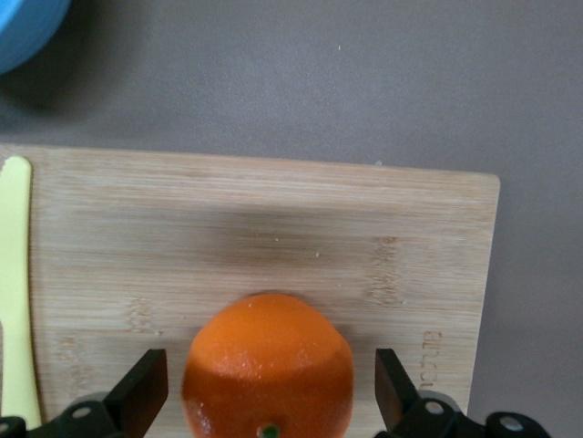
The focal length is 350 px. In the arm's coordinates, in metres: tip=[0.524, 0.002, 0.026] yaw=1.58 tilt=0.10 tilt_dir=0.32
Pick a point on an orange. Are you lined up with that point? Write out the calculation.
Orange: pixel (270, 370)
Going straight down, the gripper lands at: (272, 356)
Error right in the image ≈ 0.001 m
Error up in the image ≈ 0.013 m (as if seen from straight overhead; perspective puts the point's pixel below the landing spot)
Image right, in the arm's axes = (cos(yaw), sin(yaw)) = (cos(1.58), sin(1.58)) = (-0.009, 1.000)
Image up, in the arm's axes = (-sin(yaw), cos(yaw)) = (-1.000, -0.009)
Move = error right * image right + error up * image up = 0.001 * (-0.009, 1.000) + 0.013 * (-1.000, -0.009) = (-0.013, 0.001) m
Goal = tip + move = (0.524, 0.002) + (-0.013, 0.001) = (0.511, 0.003) m
Distance to move = sqrt((-0.013)^2 + 0.001^2) = 0.013 m
Lined up (within 0.02 m)? 0.013 < 0.02, so yes
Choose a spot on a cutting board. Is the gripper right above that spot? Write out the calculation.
Cutting board: pixel (148, 241)
Going straight down, the gripper lands at: (272, 356)
Error right in the image ≈ -0.060 m
Error up in the image ≈ 0.053 m
Image right, in the arm's axes = (cos(yaw), sin(yaw)) = (cos(1.58), sin(1.58)) = (-0.009, 1.000)
Image up, in the arm's axes = (-sin(yaw), cos(yaw)) = (-1.000, -0.009)
Move = error right * image right + error up * image up = -0.060 * (-0.009, 1.000) + 0.053 * (-1.000, -0.009) = (-0.052, -0.060) m
Goal = tip + move = (0.524, 0.002) + (-0.052, -0.060) = (0.472, -0.058) m
Distance to move = sqrt((-0.052)^2 + (-0.060)^2) = 0.079 m
Lined up (within 0.02 m)? 0.079 >= 0.02, so no
